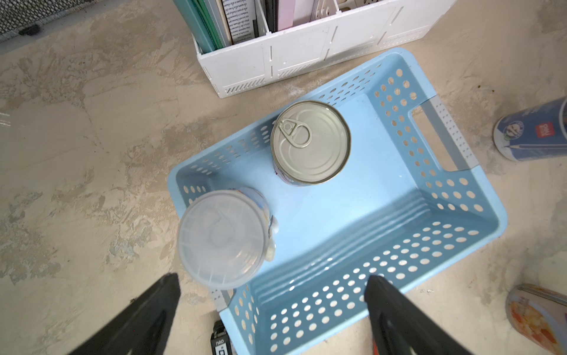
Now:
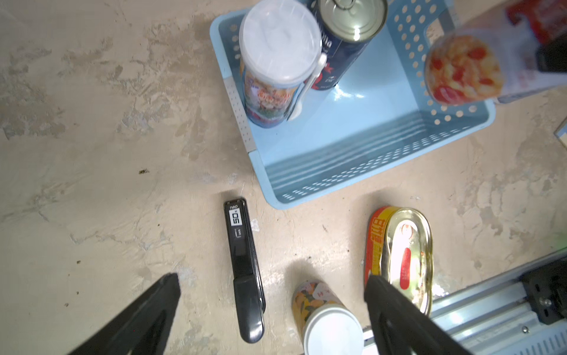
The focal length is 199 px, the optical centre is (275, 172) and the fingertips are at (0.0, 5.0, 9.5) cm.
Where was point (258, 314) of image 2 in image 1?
out of view
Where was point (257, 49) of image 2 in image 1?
[197, 256]
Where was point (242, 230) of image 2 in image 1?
out of view
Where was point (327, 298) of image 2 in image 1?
out of view
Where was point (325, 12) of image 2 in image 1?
[280, 154]
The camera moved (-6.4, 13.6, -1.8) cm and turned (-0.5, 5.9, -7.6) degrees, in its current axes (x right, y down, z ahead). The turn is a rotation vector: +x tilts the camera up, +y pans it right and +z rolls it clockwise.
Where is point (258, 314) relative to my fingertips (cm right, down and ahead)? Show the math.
Same point in image 1: out of view, so can't triangulate
Estimated depth ≈ 22.0 cm
Right of the camera ≈ -1.9 cm
Down from the camera ≈ 14.7 cm
Offset = (right, down, depth) - fingertips = (-1.9, 14.7, 22.0) - (0.0, 5.0, 9.5) = (-1.9, 9.7, 12.5) cm
Would the fingertips close on that exact spot? no
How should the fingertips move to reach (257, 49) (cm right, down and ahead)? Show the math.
Same point in image 1: (197, 256)
Lens distortion: small
Corrected for the turn = (197, 256) rotated by (0.5, -5.9, 7.6) degrees = (162, 245)
Disparity in y = 245 - 49 = 196 px
Pixels from centre = 245 - 172 = 73 px
Depth = (focal length × move down - pixels from centre × move ahead) / disparity = (199 × 13.6 - 73 × (-1.8)) / 196 = (2706.4 - (-131.4)) / 196 = 2837.8 / 196 = 14.5 cm
Right of the camera ≈ -1.3 cm
Down from the camera ≈ -8.4 cm
Offset = (right, down, depth) - fingertips = (-1.3, -8.4, 14.5) - (0.0, 5.0, 9.5) = (-1.3, -13.4, 5.0) cm
Would the fingertips close on that exact spot? no
